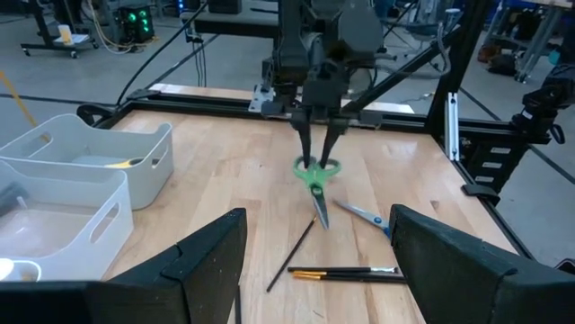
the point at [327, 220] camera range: 16.5in
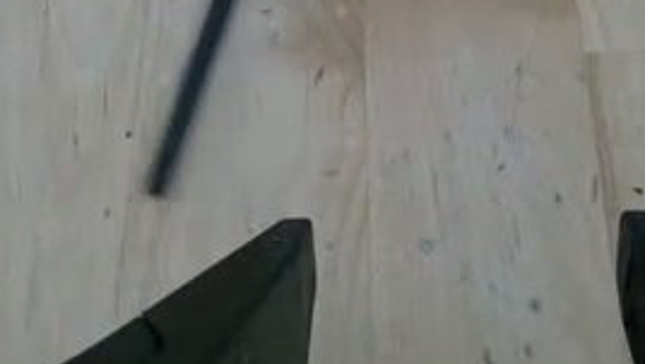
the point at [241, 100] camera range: 6.2in
